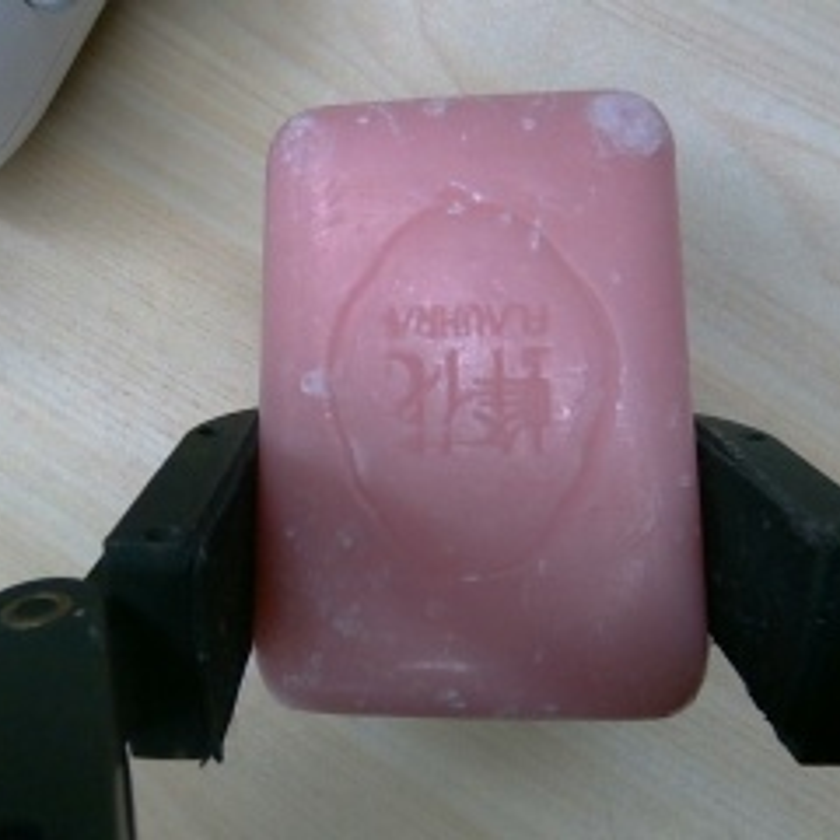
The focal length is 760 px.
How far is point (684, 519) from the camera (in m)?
0.084
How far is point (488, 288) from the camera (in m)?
0.084
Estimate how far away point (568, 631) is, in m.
0.082
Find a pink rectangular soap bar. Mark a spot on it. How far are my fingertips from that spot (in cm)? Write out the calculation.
Where the fingertips would meet: at (464, 463), depth ≈ 11.2 cm
Pink rectangular soap bar: at (481, 572), depth ≈ 8.2 cm
Ahead = object depth - fingertip depth = 8.2 - 11.2 = -3.0 cm
Right of the fingertips ≈ -0.1 cm
Down from the fingertips ≈ 1.0 cm
Total distance = sqrt(ahead^2 + right^2 + down^2) = sqrt((-3.0)^2 + (-0.1)^2 + 1.0^2) = 3.2 cm
